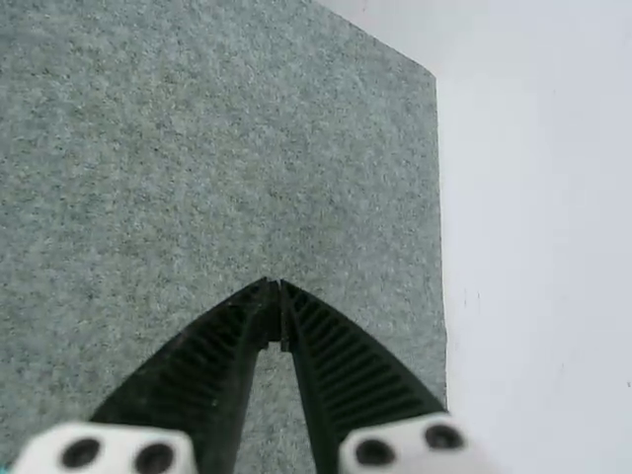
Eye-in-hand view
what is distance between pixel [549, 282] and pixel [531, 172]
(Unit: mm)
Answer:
86 millimetres
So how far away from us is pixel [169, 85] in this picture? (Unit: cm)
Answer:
28.7 centimetres
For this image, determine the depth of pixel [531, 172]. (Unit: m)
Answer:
0.350 metres
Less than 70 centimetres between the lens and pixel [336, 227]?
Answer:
yes
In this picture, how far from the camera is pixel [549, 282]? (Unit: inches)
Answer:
12.8 inches
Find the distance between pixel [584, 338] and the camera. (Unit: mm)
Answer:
303 millimetres
